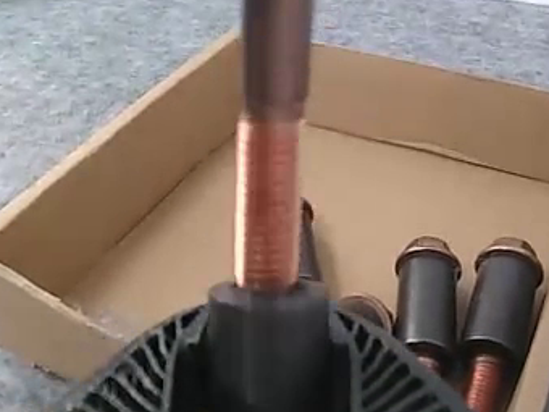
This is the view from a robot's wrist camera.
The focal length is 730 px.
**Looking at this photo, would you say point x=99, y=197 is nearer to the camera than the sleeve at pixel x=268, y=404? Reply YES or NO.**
NO

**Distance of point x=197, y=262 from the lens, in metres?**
0.248 m

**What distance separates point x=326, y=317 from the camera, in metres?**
0.109 m

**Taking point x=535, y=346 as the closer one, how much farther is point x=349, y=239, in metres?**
0.082 m

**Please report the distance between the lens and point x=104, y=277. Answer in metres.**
0.243 m

